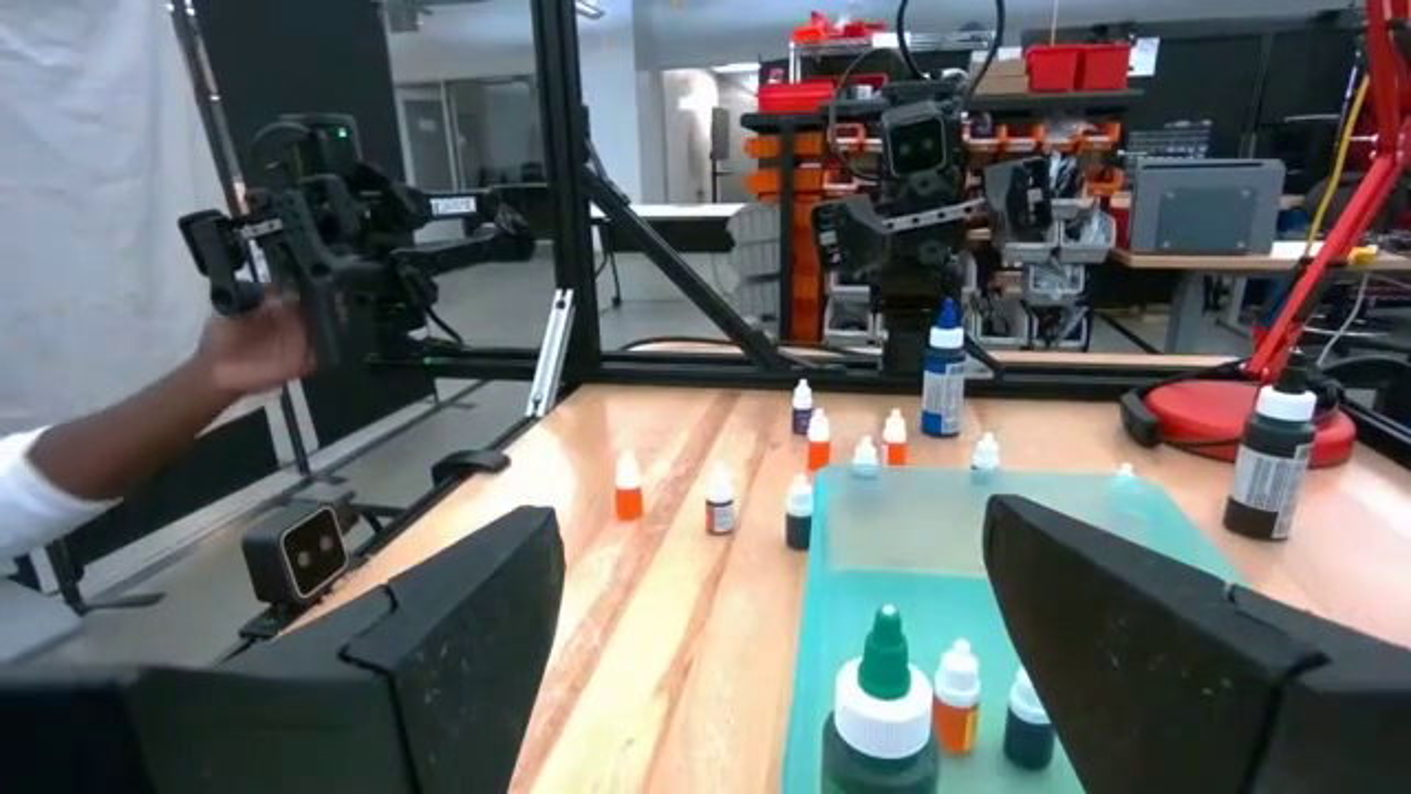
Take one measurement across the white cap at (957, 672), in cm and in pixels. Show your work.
Actual size ≈ 2.6 cm
Endpoints: (957, 640), (957, 706)
Size in pixels = 706 - 640 = 66 px
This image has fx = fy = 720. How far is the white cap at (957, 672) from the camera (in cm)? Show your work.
Depth = focal length * actual size / size in pixels = 720 * 2.6 / 66 = 28.4 cm
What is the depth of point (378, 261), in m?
0.763
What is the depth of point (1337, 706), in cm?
5.4
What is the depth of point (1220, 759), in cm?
6.5
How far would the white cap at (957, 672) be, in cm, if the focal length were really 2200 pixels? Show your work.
Depth = focal length * actual size / size in pixels = 2200 * 2.6 / 66 = 86.7 cm
